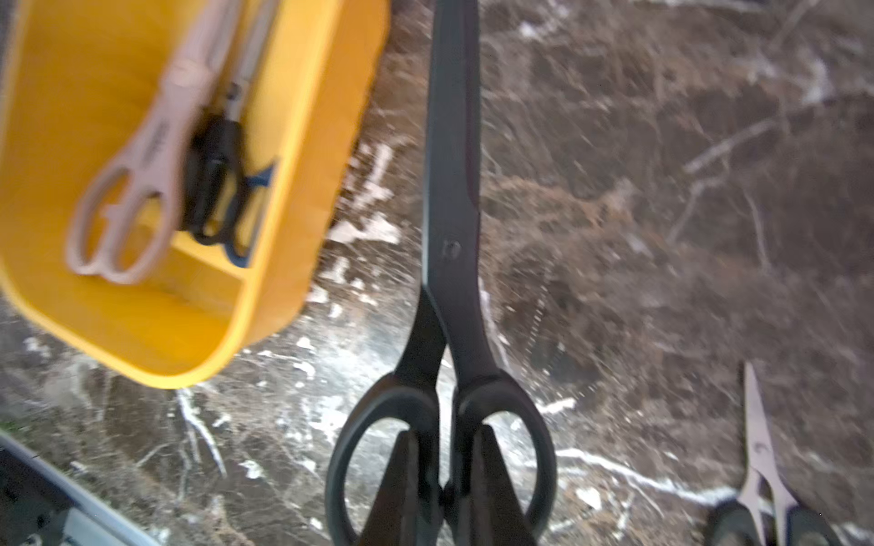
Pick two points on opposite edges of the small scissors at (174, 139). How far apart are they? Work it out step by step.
True span ~ 14.8 cm
Edges: (93, 274), (229, 48)
Span in the image = sqrt((229 - 93)**2 + (274 - 48)**2) = 264 px
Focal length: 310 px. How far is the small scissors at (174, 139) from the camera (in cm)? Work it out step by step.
Depth = focal length * true span / span in the image = 310 * 14.8 / 264 = 17.4 cm
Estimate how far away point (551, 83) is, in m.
0.166
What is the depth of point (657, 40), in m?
0.156
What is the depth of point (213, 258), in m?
0.205
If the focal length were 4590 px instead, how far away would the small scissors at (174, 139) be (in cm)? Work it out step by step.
Depth = focal length * true span / span in the image = 4590 * 14.8 / 264 = 257.3 cm
